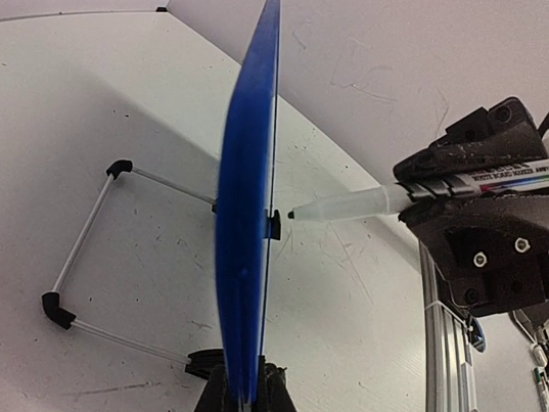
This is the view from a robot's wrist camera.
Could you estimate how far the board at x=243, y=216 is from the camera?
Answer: Approximately 2.1 inches
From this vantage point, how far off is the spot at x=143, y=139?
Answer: Approximately 13.3 inches
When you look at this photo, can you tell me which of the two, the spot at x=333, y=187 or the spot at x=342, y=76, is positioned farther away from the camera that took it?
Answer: The spot at x=342, y=76
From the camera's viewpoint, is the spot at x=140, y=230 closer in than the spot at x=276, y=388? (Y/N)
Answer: N
